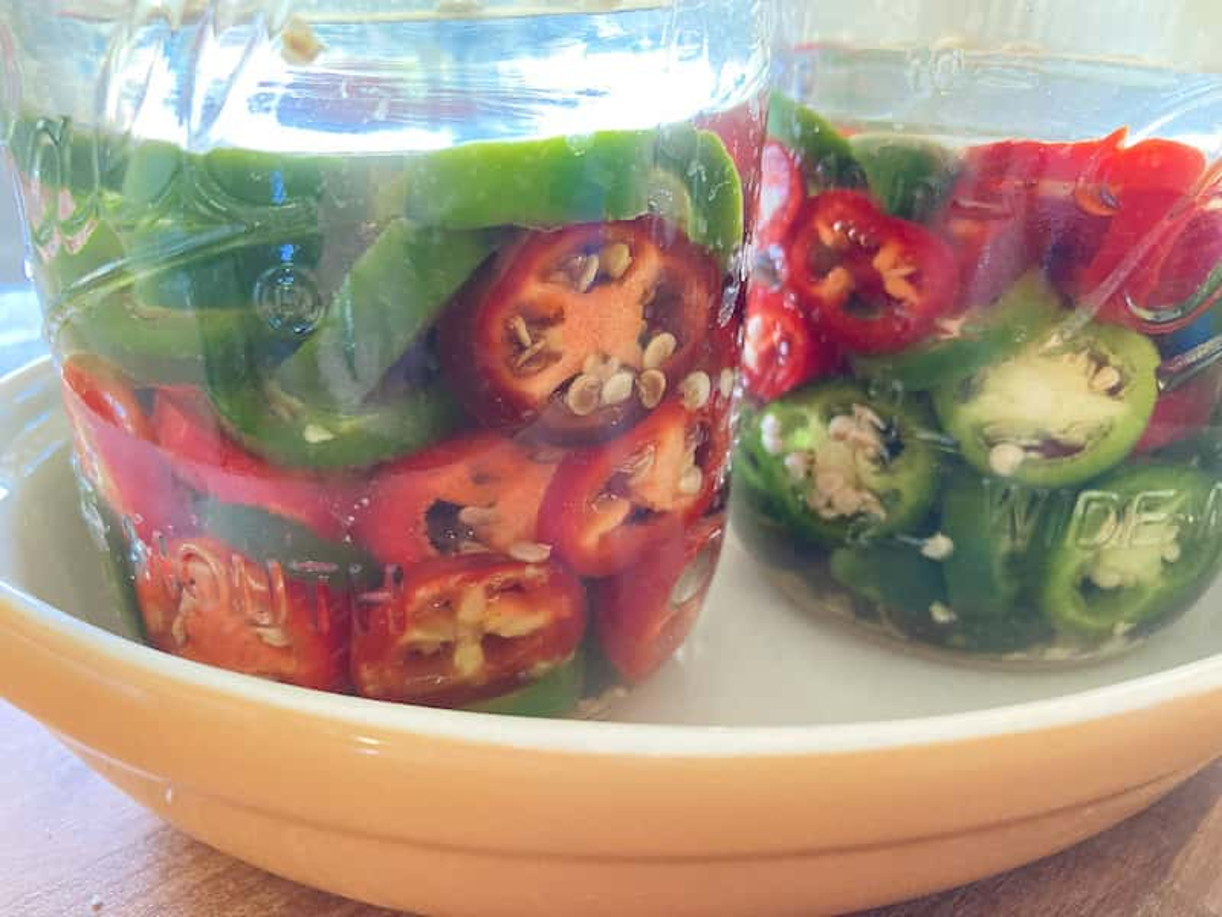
| the red pepper slice seen at (579,327) width across | 0.031 metres |
| the green pepper slice seen at (584,184) maximum length | 0.036 metres |
| distance between the red pepper slice seen at (579,327) and the green pepper slice seen at (584,184) | 0.016 metres |
| the red pepper slice seen at (579,327) distance from lens | 0.203 metres |
